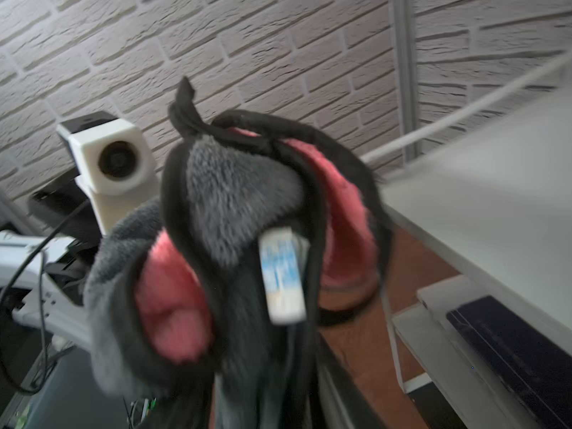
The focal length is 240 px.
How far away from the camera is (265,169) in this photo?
0.070 meters

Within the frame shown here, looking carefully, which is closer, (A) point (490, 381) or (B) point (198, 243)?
(B) point (198, 243)

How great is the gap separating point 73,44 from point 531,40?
799mm

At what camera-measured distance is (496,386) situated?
22.8 cm

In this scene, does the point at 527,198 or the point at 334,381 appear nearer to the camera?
the point at 334,381

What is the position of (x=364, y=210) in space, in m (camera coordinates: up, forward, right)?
(0.001, 0.076, 0.023)

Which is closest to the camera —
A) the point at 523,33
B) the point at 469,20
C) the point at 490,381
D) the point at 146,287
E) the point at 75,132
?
the point at 146,287

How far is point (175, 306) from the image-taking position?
65 mm

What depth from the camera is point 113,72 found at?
464 millimetres

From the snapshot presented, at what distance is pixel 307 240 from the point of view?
0.069m

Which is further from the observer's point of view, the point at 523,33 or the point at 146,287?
the point at 523,33

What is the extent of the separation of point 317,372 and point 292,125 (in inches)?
2.82

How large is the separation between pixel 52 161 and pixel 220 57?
44.1 cm

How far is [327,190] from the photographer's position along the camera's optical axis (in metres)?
0.077

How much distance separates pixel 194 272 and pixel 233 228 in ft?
0.051

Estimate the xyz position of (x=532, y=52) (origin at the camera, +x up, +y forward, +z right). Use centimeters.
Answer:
(24.0, 41.9, 38.8)

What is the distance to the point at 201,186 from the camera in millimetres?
67

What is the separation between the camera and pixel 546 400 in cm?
20.7

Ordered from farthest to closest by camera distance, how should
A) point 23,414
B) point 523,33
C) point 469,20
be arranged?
point 23,414 → point 469,20 → point 523,33

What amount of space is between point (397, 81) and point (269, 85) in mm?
353

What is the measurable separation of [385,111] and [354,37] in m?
0.201

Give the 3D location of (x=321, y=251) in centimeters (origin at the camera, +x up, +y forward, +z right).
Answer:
(-1.0, 7.0, 1.0)

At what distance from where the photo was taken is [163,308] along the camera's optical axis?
6.4 centimetres
